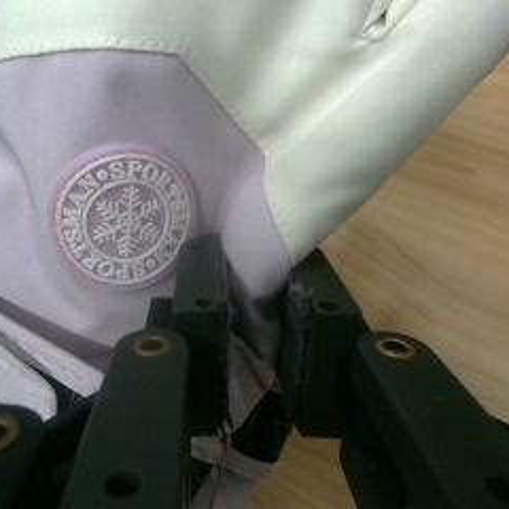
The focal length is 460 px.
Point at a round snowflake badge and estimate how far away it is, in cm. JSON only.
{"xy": [124, 196], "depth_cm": 8.7}
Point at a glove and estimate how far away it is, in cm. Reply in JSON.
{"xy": [160, 121], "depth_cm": 8.4}
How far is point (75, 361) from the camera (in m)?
0.09
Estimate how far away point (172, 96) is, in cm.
8.3
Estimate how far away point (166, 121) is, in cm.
8.4
